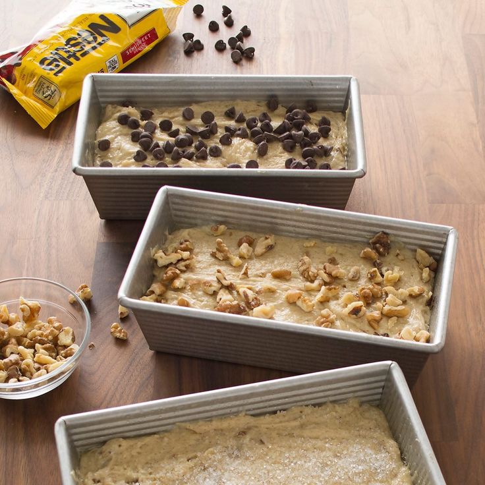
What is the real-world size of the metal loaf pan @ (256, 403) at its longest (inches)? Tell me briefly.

I'd put the metal loaf pan @ (256, 403) at 9.1 inches.

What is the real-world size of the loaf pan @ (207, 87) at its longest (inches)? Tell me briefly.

I'd put the loaf pan @ (207, 87) at 8.8 inches.

